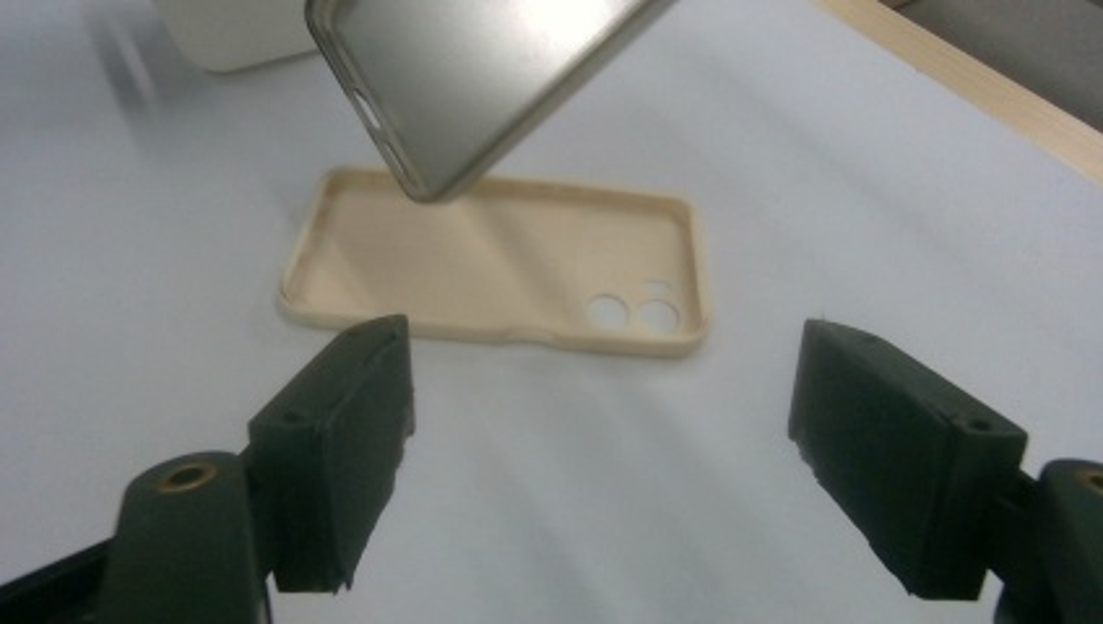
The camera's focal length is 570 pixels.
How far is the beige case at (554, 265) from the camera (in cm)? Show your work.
True size ≈ 16.7 cm
Endpoints: (298, 244), (703, 278)
Size in pixels = √((703 - 298)² + (278 - 244)²) = 406 px
Depth = focal length × true size / size in pixels = 570 × 16.7 / 406 = 23.4 cm
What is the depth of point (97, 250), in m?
0.23
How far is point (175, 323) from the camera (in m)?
0.21
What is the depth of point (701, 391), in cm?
21.4
